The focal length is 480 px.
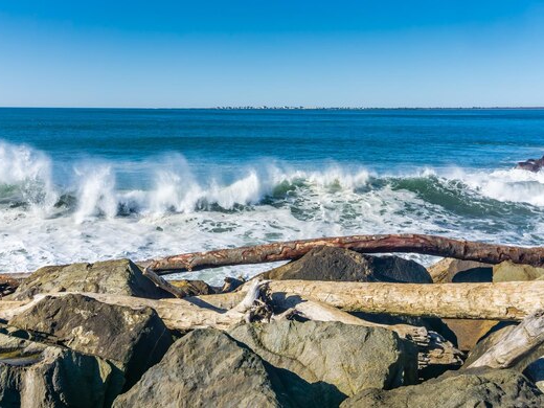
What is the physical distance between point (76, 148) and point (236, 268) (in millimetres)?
31631

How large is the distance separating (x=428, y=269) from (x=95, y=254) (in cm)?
644

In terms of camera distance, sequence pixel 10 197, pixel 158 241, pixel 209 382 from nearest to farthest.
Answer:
pixel 209 382
pixel 158 241
pixel 10 197

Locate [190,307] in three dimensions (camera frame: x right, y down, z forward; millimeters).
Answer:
(-761, 966, 4454)

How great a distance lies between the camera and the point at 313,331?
3552 millimetres

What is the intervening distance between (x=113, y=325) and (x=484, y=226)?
11.5 metres

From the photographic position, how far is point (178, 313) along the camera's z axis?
435 centimetres

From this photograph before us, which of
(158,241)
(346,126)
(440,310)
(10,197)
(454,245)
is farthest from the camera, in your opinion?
(346,126)

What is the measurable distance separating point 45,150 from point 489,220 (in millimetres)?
30638

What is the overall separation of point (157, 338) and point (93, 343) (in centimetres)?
48

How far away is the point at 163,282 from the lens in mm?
5707

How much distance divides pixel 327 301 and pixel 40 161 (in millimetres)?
21588

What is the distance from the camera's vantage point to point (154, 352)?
12.3ft

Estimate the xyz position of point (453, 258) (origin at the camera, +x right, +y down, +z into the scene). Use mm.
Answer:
(2756, 834, 7282)

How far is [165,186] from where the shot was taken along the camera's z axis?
1627cm

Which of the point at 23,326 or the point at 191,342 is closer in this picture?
the point at 191,342

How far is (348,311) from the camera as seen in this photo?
4.72m

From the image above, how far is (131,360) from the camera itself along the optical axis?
3552 mm

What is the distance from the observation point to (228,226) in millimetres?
12343

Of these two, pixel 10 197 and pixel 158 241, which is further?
pixel 10 197

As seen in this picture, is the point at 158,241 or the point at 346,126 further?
the point at 346,126

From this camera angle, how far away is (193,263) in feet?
23.1

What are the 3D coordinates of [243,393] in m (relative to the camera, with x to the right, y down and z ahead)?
(-0.17, 1.12, 2.80)
